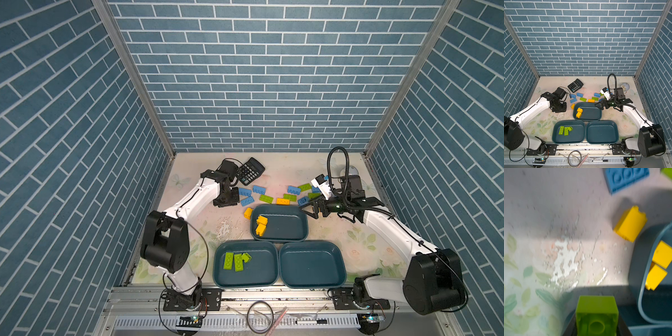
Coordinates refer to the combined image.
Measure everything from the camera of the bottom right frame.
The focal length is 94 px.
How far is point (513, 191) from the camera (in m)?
0.144
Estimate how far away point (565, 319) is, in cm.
22.2
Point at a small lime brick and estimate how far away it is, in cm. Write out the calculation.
Position in the image: (596, 313)
Edge pixels: (576, 315), (618, 315)
Apparent span = 618 - 576 = 42 px
Physical span ~ 3.1 cm
Depth = focal length * physical span / apparent span = 94 * 3.1 / 42 = 6.9 cm
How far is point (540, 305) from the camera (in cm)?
20.4
